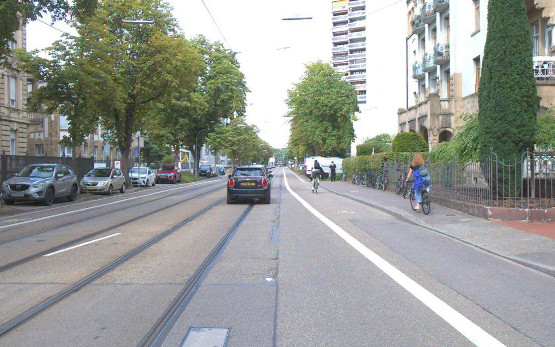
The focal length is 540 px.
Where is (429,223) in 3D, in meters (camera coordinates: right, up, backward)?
(4.01, -1.25, -14.39)

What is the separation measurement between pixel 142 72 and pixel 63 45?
6.36 m

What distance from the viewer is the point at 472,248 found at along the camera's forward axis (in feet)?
33.3

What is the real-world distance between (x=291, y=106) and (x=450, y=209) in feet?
210

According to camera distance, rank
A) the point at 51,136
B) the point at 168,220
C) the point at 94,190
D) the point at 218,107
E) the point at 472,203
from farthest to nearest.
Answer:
1. the point at 218,107
2. the point at 51,136
3. the point at 94,190
4. the point at 472,203
5. the point at 168,220

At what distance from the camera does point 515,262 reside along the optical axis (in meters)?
8.79

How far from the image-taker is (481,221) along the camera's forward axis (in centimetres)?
1392

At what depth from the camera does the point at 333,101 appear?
61257 mm

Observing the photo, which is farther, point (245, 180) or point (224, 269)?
point (245, 180)

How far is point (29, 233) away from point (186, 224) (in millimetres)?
3674

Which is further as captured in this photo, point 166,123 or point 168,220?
point 166,123

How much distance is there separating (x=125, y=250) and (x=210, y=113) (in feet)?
177

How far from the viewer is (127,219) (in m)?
15.3

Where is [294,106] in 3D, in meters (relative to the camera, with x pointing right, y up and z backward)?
(2.47, 9.29, -78.17)

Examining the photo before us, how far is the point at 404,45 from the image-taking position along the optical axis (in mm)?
55385

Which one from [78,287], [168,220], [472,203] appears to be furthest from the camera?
[472,203]

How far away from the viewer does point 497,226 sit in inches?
508

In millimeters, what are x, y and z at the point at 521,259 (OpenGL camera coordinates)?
(4052, -1353, -9112)

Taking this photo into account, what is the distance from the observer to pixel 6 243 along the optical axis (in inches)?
417

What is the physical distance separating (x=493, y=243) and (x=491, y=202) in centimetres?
431

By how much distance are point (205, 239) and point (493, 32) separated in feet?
33.5

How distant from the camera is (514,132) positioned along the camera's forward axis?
15.0 m

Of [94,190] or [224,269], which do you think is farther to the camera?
[94,190]
